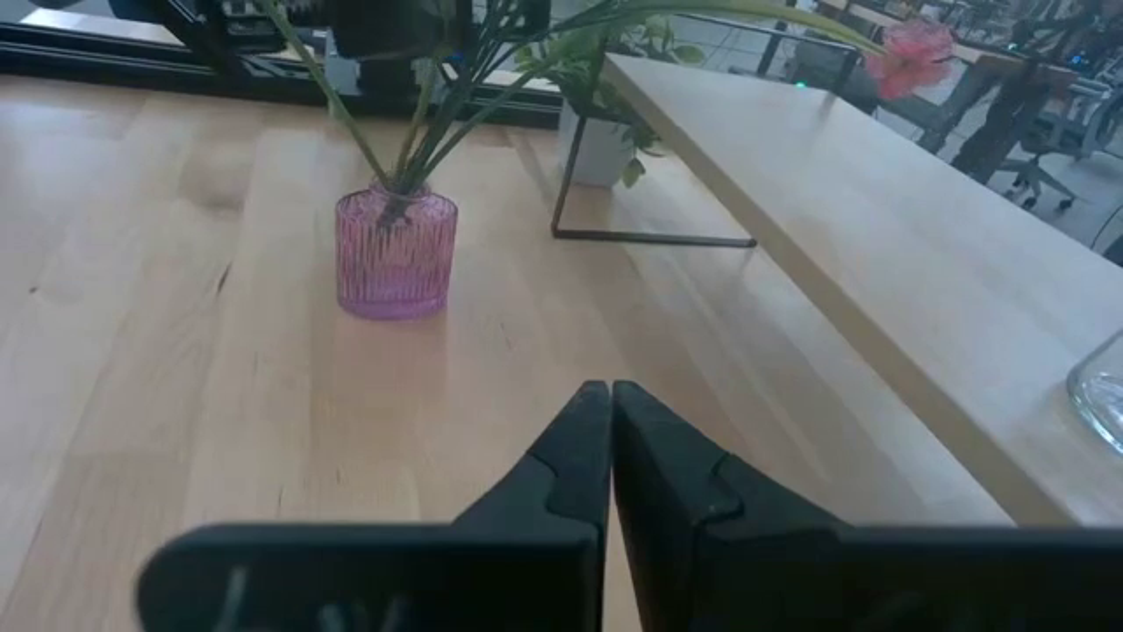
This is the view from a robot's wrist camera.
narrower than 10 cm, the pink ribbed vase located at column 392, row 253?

yes

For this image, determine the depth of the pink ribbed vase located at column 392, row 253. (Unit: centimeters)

31.0

